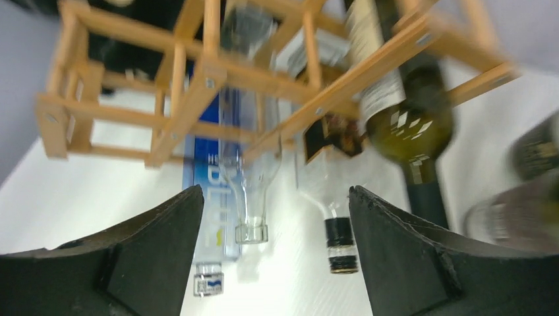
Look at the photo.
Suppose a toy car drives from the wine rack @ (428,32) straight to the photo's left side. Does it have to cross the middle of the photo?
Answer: yes
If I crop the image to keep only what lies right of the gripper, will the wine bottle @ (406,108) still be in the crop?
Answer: yes
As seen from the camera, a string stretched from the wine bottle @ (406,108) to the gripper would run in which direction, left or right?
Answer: left
